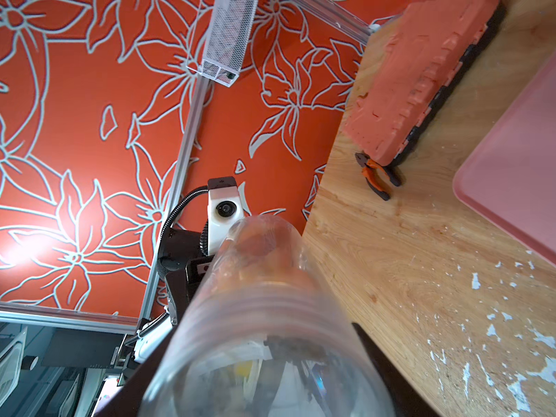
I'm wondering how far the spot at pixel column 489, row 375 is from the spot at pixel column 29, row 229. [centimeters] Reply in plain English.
~96.8 centimetres
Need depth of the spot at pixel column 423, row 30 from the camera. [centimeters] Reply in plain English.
It's about 42.9 centimetres away.
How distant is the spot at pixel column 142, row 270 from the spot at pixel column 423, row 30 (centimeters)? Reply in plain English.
Around 87.6 centimetres, point to point.
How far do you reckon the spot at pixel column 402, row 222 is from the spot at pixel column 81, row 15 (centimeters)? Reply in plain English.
It comes to 83.1 centimetres.
